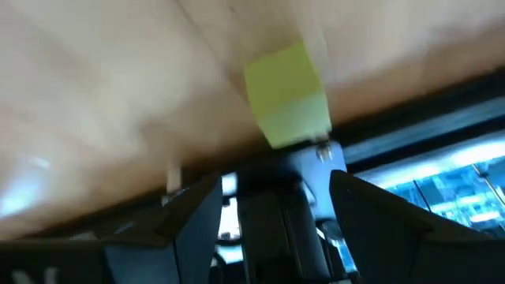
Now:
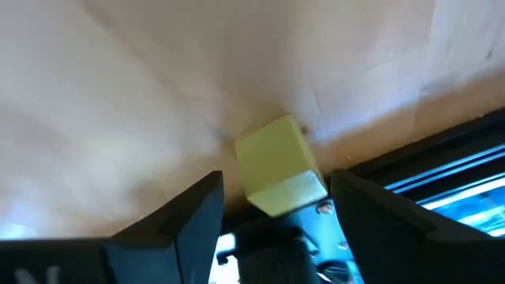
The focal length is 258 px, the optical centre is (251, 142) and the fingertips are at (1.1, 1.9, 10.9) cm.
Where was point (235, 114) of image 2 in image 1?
[244, 45]
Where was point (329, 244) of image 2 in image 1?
[326, 198]
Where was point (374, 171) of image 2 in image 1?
[378, 123]
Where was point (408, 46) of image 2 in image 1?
out of view
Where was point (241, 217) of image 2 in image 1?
[244, 155]
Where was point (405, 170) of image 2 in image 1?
[407, 125]
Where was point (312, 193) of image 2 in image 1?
[316, 121]
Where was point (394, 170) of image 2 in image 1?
[397, 124]
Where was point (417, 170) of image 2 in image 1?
[419, 126]
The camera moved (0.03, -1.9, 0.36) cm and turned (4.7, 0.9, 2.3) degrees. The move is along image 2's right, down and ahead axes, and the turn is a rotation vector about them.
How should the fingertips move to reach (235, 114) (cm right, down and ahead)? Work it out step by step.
Same point in image 1: (244, 45)
Lens distortion: small
With the camera's turn undone = (244, 45) rotated by (-4.7, -0.9, -2.3) degrees = (237, 69)
Shift in y = 69 - 114 = -45 px
Pixels from centre = 69 - 142 = -73 px
Depth = (focal length * move down - pixels from centre * move ahead) / shift = (258 * (-1.9) - (-73) * 0.36) / (-45) = (-490.2 - (-26.28)) / (-45) = -463.92 / (-45) = 10.3 cm
Right of the camera = (x - centre x) * depth / focal length = (235 - 251) * 10.3 / 258 = -0.6 cm
Down from the camera = (y - centre y) * depth / focal length = (114 - 142) * 10.3 / 258 = -1.1 cm
From the fingertips = (right, down, depth) - fingertips = (-0.6, -1.1, 10.3) - (1.1, 1.9, 10.9) = (-1.7, -3.0, -0.6) cm
Between the fingers? no
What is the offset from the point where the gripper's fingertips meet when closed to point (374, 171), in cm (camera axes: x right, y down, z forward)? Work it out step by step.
Same point in image 1: (378, 123)
Lens distortion: small
With the camera's turn undone = (378, 123) rotated by (-4.7, -0.9, -2.3) degrees = (372, 139)
Shift in y = 139 - 171 = -32 px
Pixels from centre = 139 - 142 = -3 px
Depth = (focal length * move down - pixels from centre * move ahead) / shift = (258 * (-1.9) - (-3) * 0.36) / (-32) = (-490.2 - (-1.08)) / (-32) = -489.12 / (-32) = 15.3 cm
Right of the camera = (x - centre x) * depth / focal length = (374 - 251) * 15.3 / 258 = 7.3 cm
Down from the camera = (y - centre y) * depth / focal length = (171 - 142) * 15.3 / 258 = 1.7 cm
From the fingertips = (right, down, depth) - fingertips = (7.3, 1.7, 15.3) - (1.1, 1.9, 10.9) = (6.2, -0.2, 4.4) cm
Between the fingers? no
